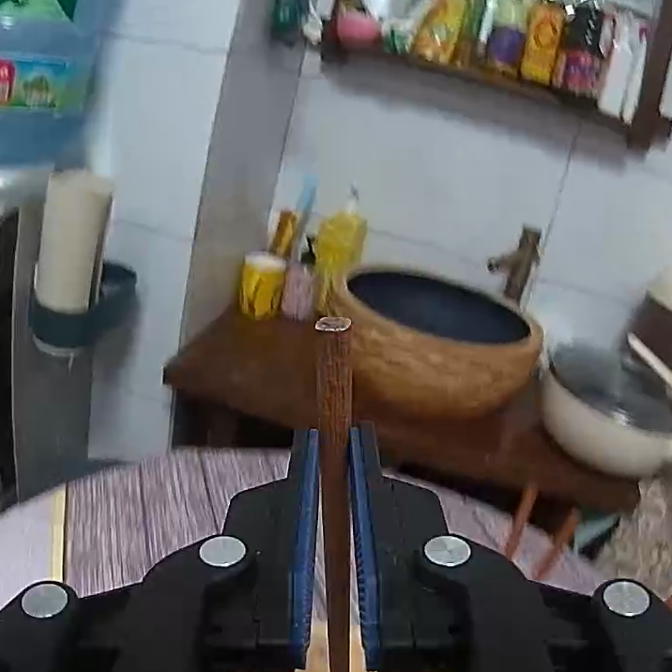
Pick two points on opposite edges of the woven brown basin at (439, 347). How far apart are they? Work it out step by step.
Actual size ≈ 30.0 cm
Opposite edges: (351, 319), (529, 379)
Size in the image = √((529 − 351)² + (379 − 319)²) = 188 px
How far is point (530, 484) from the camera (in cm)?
80.5
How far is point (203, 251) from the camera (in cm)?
92.3
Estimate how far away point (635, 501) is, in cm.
79.1
